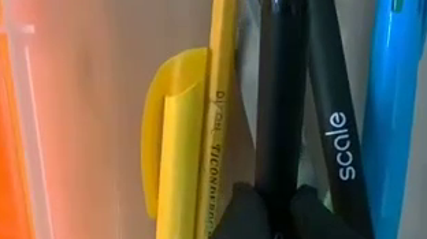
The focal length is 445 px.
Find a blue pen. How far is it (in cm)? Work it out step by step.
Pixel: (401, 63)
Edge pixels: (369, 67), (418, 73)
Span in the image = √((418 - 369)² + (73 - 67)²) = 49 px
Real span ≈ 1.4 cm
Distance from the camera = focal length · real span / span in the image = 445 · 1.4 / 49 = 12.7 cm
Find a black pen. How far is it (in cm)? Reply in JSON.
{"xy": [277, 77], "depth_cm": 8.9}
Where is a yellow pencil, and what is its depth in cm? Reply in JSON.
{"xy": [221, 36], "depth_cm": 12.2}
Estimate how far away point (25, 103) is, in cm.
12.9
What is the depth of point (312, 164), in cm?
12.8
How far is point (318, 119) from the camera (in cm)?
12.0
